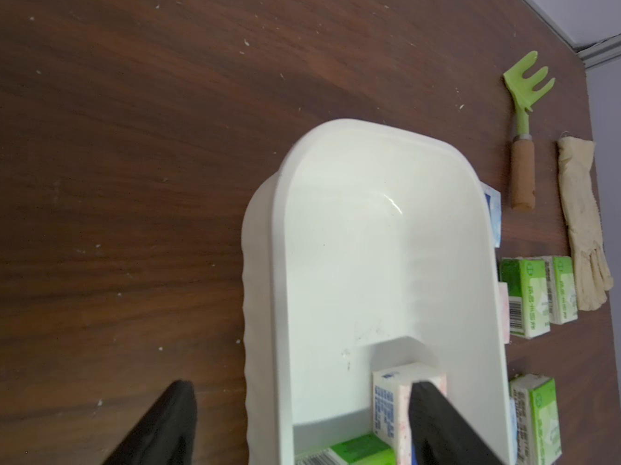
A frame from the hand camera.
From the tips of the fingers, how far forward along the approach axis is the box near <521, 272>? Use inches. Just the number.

7.6

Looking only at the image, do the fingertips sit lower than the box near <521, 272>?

yes

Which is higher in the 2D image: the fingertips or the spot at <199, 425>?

the fingertips

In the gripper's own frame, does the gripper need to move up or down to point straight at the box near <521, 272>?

down

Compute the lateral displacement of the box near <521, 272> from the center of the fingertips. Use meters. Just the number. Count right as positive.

+0.216

